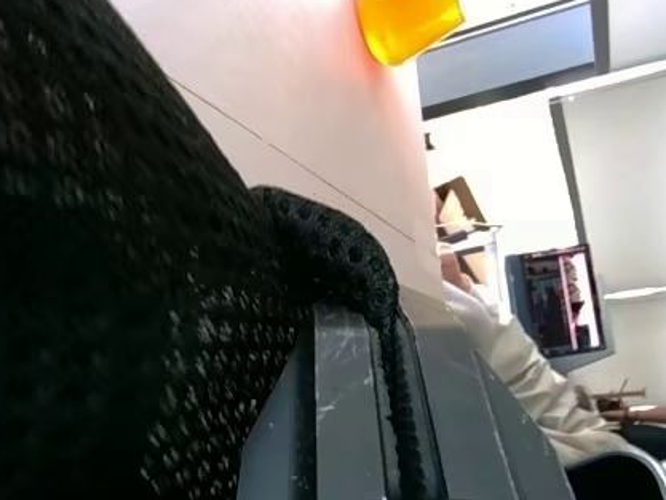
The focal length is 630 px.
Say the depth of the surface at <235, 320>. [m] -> 0.085 m.
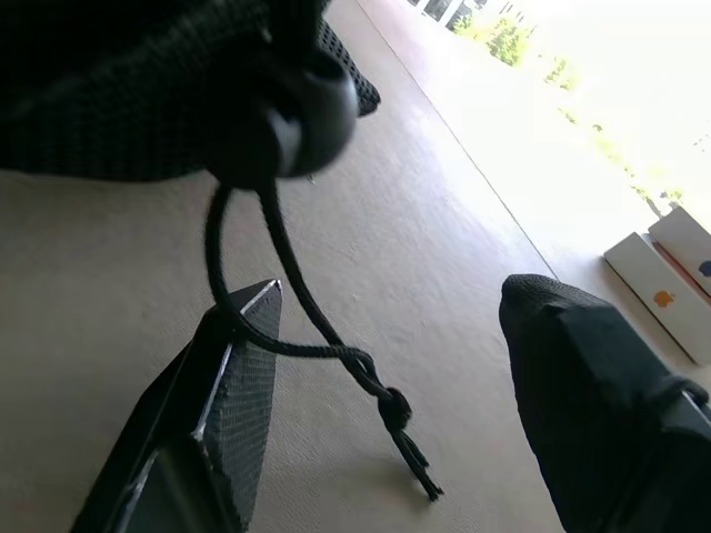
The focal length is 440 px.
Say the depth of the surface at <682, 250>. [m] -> 0.297 m.
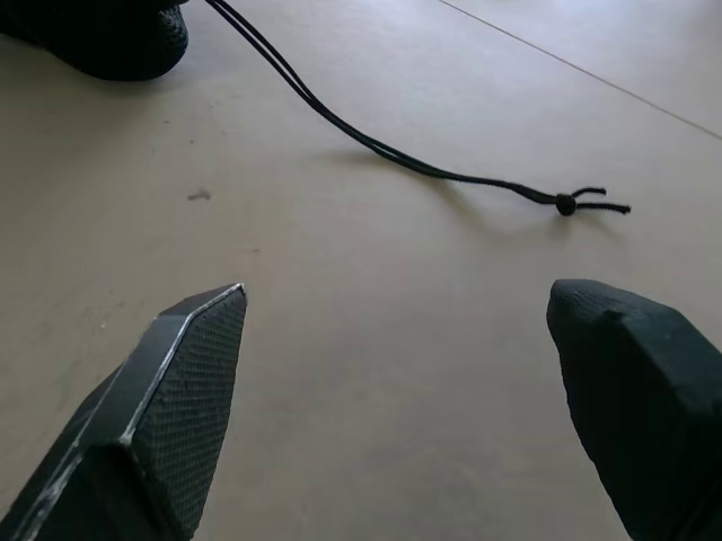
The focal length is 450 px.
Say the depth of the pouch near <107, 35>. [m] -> 0.196 m.
